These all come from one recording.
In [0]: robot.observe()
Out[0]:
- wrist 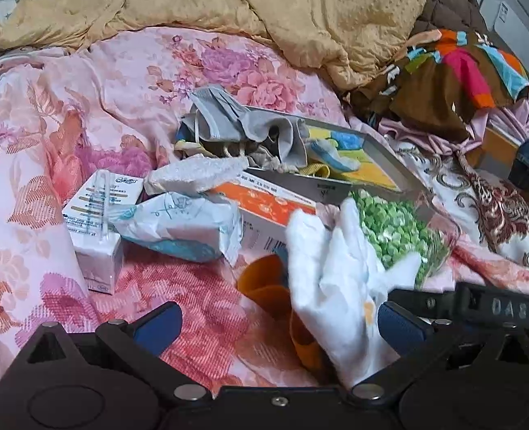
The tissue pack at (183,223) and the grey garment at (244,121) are 0.185 metres apart.
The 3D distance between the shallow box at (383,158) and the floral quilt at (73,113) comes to 0.512 metres.
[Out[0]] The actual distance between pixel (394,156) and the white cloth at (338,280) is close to 0.446 metres.
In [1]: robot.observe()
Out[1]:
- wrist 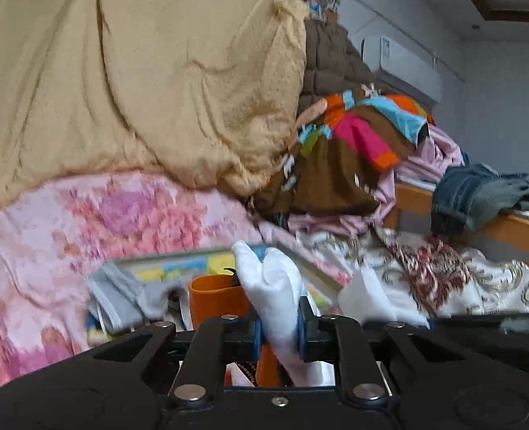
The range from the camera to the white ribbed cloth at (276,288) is 0.117 metres.
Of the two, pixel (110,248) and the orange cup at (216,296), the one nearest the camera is the orange cup at (216,296).
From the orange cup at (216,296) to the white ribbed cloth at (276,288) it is 0.055 metres.
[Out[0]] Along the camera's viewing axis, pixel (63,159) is 0.245 metres out.
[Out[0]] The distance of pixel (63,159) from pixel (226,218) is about 0.185 metres.
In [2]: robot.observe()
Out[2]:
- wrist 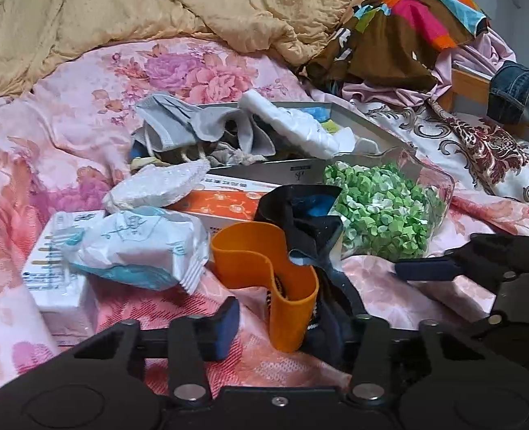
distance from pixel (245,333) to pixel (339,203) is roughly 0.161 metres
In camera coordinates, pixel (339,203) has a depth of 0.275 metres.
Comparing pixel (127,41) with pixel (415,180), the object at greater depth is pixel (127,41).
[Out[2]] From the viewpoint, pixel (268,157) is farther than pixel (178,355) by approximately 0.245 metres.
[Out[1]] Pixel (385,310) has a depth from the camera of 0.206 metres.
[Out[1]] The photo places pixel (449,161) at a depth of 0.780 metres.
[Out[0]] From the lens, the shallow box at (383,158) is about 0.545 metres away.
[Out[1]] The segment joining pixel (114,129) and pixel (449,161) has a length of 0.967 metres.
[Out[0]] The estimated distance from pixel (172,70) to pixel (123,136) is 0.282 metres.
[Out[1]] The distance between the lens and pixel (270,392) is 0.059 metres.
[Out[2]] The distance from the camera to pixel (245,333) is 0.155 metres.
